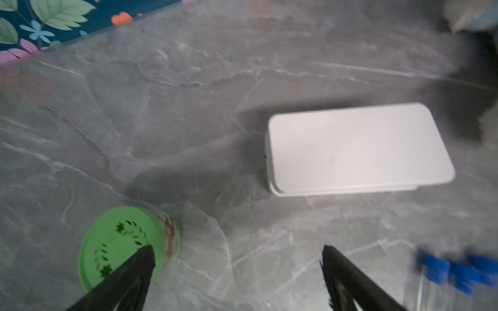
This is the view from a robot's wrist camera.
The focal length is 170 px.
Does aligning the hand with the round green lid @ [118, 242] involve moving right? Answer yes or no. no
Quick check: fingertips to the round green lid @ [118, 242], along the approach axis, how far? Around 3.5 cm to go.
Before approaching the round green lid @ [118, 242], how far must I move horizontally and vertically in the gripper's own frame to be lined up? It's 10.0 cm left and 3.5 cm down.
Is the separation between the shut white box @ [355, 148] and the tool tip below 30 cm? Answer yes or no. yes
